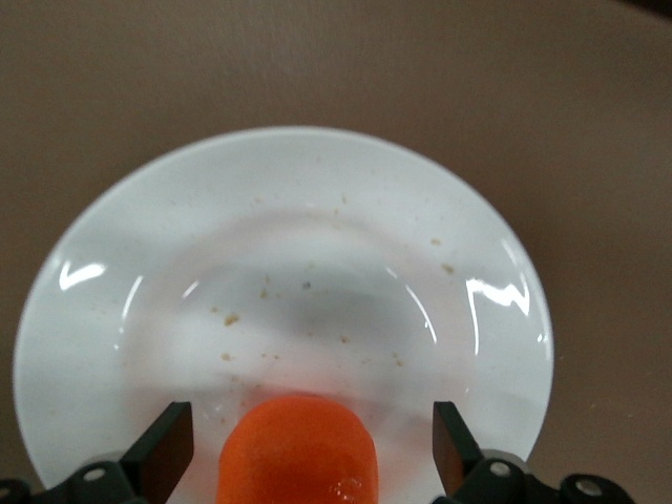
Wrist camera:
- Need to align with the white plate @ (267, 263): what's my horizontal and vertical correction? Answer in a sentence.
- Aiming the tool tip at the white plate without moving forward requires 2.2 centimeters left and 5.7 centimeters up.
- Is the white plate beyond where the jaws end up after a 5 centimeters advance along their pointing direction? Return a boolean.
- false
